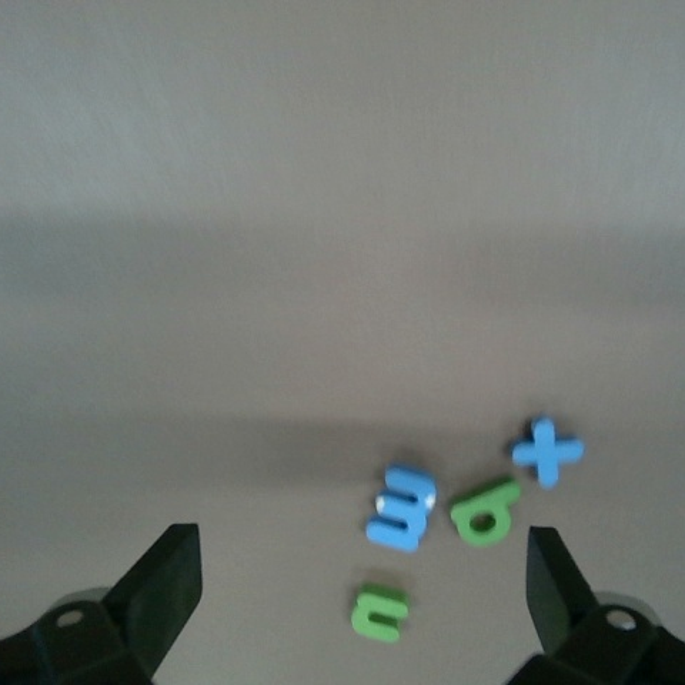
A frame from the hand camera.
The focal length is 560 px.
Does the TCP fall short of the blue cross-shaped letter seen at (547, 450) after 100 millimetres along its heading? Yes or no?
no
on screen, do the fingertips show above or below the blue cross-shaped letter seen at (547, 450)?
below
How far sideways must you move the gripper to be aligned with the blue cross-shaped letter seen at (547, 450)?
73 millimetres right
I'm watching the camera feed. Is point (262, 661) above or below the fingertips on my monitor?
below
